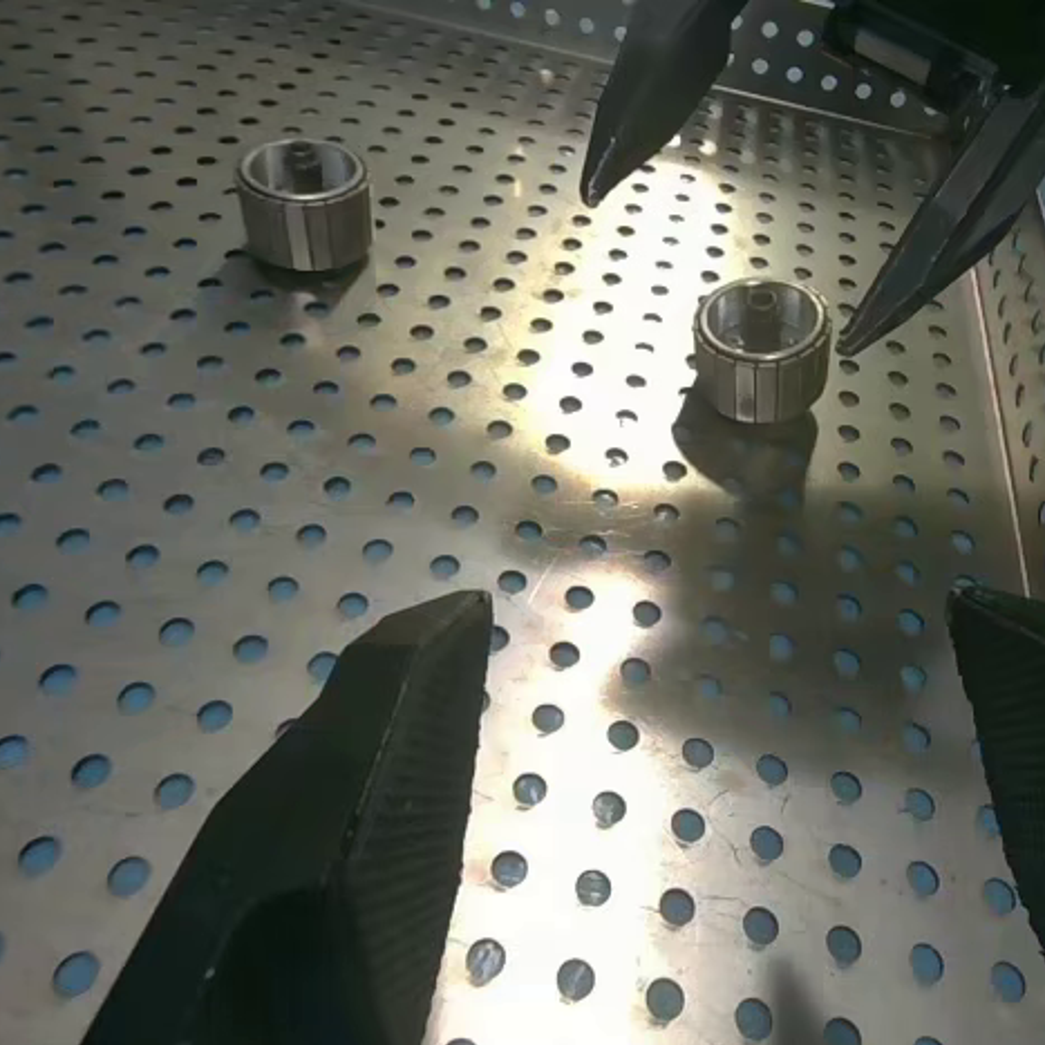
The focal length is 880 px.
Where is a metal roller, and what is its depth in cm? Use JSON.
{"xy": [305, 200], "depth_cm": 22.9}
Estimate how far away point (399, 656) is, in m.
0.081
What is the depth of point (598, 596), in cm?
19.1
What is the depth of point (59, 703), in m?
0.158
